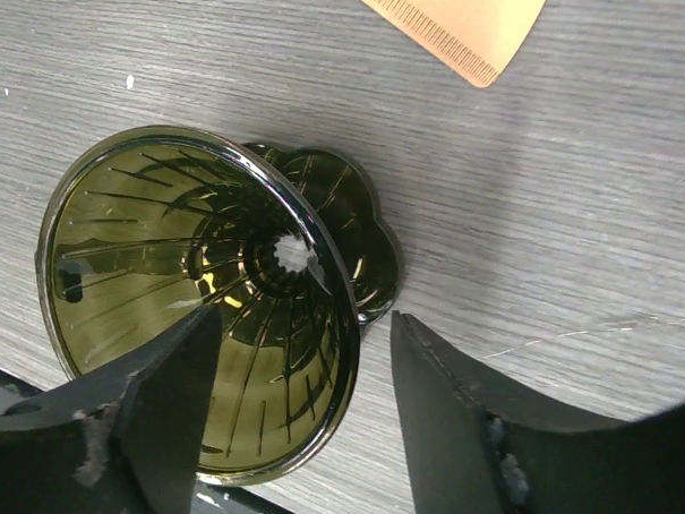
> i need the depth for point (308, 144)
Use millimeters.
About 197 mm.
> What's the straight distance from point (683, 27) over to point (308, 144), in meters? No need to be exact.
Around 0.13 m, point to point.
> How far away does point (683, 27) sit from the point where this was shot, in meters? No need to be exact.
Close to 0.15 m.
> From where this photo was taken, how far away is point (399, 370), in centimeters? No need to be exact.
It's roughly 13 cm from the lens.
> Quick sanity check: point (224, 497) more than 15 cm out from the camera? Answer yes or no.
yes
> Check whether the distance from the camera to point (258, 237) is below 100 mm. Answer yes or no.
no
